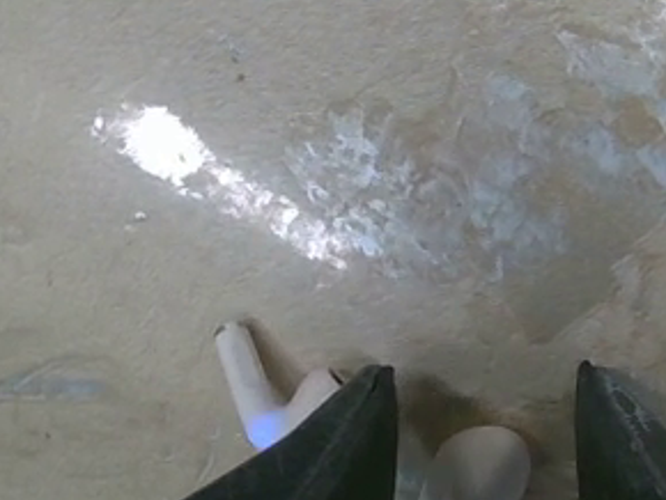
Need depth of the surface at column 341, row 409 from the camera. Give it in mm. 121
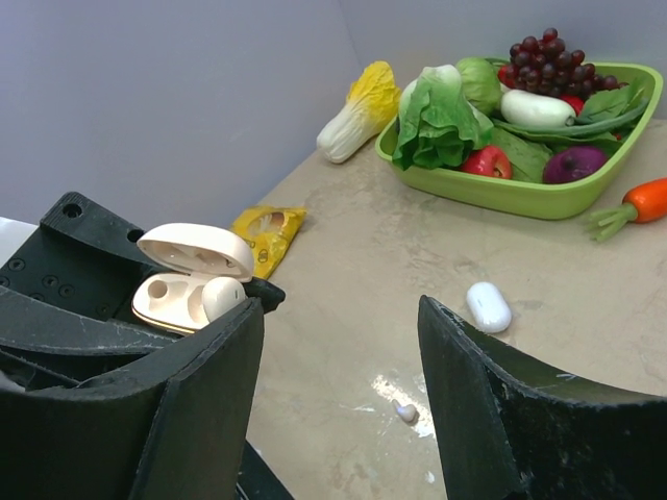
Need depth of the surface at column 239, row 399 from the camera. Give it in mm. 115
